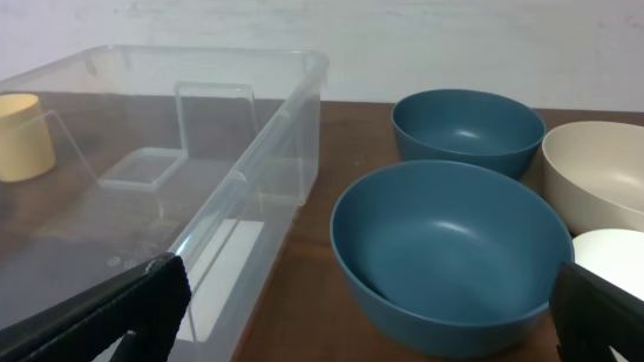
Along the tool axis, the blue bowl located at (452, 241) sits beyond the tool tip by 201 millimeters.
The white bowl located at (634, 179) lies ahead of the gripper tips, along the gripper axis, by 291 millimeters.
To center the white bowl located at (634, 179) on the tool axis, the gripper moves 292 millimeters to the right and 128 millimeters down.
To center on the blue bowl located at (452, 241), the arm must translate right.
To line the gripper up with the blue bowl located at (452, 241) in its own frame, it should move 77 millimeters to the right and 142 millimeters down.
